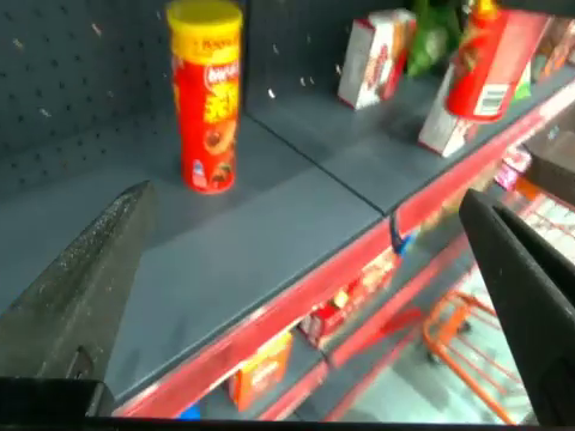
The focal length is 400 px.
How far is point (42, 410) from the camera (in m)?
0.061
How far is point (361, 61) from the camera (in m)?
0.637
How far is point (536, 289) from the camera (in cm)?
8.7
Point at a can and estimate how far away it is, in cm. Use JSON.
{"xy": [206, 97], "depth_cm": 40.6}
